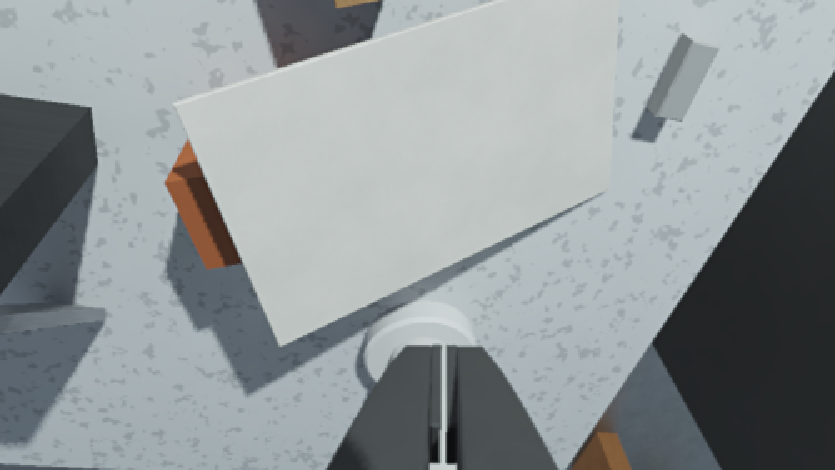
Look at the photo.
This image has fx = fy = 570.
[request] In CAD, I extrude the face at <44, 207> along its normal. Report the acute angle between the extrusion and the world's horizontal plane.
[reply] 0°
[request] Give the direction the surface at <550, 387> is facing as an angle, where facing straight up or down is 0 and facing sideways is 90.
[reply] 0°
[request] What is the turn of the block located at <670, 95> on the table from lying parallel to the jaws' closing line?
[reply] 76°
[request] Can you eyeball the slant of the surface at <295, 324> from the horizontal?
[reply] 23°
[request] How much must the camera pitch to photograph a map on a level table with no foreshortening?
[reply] 37°
